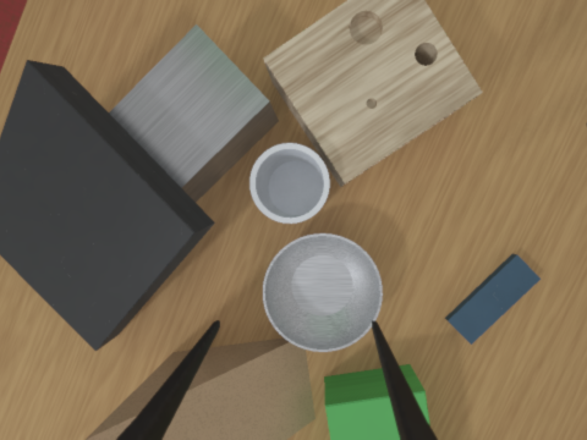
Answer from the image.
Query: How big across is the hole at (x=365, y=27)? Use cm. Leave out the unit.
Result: 2
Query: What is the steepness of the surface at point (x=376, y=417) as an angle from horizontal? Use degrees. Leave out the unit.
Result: 0
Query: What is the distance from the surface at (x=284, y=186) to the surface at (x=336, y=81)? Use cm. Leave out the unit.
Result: 8
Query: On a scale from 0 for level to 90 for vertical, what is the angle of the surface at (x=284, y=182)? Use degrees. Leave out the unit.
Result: 0
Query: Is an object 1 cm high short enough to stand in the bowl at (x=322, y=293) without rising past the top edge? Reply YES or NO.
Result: YES
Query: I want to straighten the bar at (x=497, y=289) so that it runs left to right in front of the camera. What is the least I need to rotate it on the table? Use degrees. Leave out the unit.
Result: 45
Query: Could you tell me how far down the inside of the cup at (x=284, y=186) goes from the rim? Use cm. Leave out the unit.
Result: 4
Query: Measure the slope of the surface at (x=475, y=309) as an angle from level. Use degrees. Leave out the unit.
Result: 0
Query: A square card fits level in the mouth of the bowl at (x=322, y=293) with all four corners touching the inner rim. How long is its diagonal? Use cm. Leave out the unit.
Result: 8
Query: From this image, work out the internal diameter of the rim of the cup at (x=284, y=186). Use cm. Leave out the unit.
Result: 4
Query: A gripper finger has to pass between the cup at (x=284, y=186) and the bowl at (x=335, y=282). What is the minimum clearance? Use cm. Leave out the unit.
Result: 1
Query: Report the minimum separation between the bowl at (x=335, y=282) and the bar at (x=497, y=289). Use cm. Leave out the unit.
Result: 6
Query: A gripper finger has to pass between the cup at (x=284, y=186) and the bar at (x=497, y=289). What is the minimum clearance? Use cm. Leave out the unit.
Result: 13
